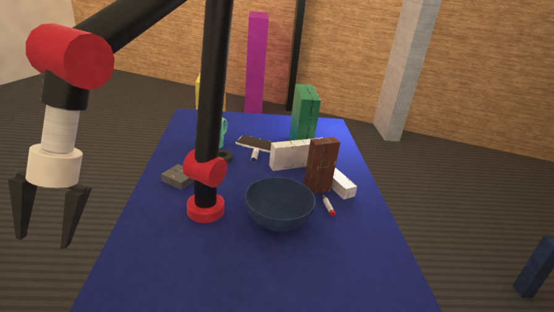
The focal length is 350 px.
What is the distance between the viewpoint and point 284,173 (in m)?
1.153

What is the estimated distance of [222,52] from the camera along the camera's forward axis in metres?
0.745

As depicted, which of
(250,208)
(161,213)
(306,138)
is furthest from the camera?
(306,138)

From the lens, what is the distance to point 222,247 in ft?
2.751

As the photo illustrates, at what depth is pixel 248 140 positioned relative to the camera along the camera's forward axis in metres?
1.315

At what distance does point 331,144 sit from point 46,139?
0.697m

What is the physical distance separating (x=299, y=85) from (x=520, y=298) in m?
1.623

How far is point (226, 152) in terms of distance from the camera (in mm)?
1197

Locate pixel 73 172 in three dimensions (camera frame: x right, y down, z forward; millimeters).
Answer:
(-300, 24, 512)

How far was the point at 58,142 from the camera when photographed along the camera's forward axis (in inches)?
19.36

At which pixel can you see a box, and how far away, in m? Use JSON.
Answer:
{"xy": [289, 154], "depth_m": 1.147}

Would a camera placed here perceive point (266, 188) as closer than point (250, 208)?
No

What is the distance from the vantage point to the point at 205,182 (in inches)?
33.24

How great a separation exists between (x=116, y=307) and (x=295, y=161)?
68.2 cm

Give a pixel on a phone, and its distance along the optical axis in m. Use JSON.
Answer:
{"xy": [255, 143], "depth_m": 1.298}

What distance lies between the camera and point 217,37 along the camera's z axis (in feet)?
2.387

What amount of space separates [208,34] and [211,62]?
5.7cm

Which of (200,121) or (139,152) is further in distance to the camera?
(139,152)

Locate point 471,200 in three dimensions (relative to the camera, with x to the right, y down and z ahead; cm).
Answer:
(142.2, 32.3, 253.4)
